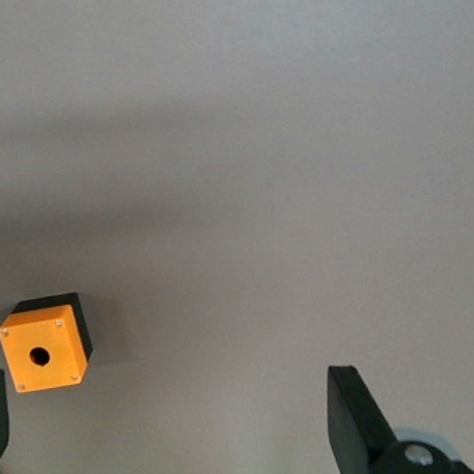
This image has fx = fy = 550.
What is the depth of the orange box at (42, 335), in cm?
60.5
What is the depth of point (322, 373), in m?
0.642
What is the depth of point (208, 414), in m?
0.658
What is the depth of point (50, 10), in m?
0.551
